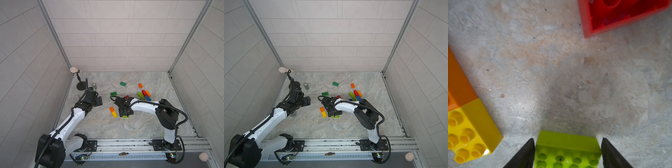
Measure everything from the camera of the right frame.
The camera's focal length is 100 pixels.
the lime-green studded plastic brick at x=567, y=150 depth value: 9 cm
